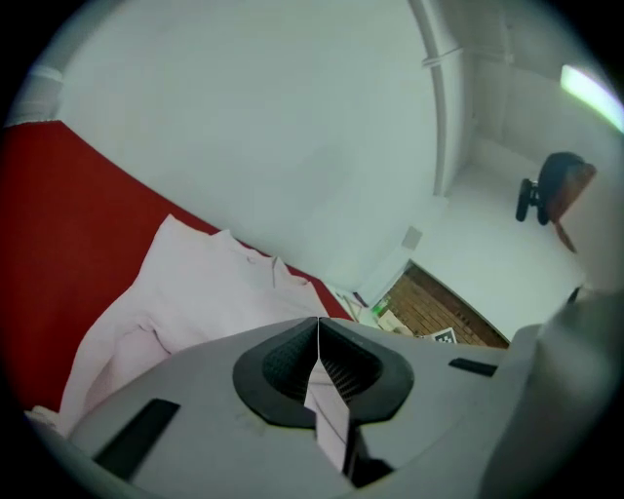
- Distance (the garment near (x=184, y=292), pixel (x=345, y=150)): 59.9 centimeters
